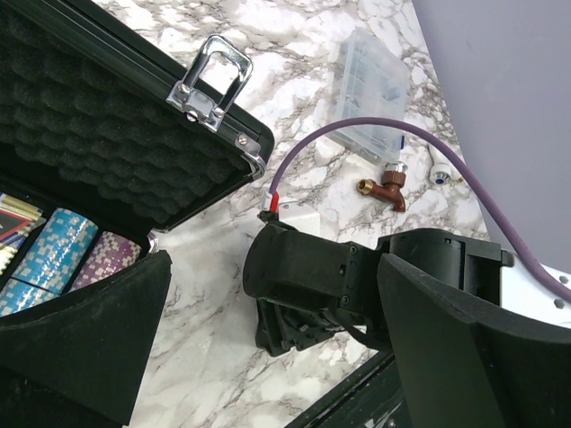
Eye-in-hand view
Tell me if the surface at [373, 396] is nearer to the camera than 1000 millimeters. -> yep
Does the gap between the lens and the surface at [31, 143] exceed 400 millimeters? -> nope
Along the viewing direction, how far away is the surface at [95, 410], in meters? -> Roughly 0.094 meters from the viewpoint.
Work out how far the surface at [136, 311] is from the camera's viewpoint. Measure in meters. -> It's 0.118 meters away.
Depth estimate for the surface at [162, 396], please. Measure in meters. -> It's 0.368 meters away.
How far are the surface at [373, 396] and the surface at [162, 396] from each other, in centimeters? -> roughly 31.9 centimeters
